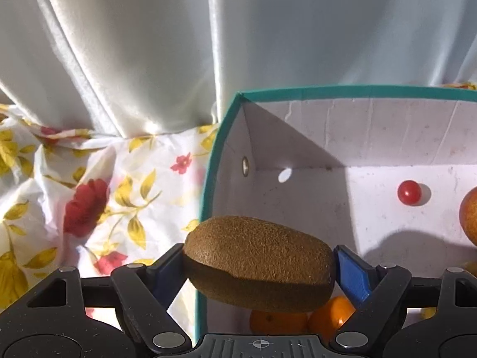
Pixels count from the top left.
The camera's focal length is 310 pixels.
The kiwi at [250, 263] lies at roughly 12.3 cm from the camera.
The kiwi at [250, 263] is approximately 3.9 cm in width.
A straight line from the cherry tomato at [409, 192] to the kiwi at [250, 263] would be 21.7 cm long.
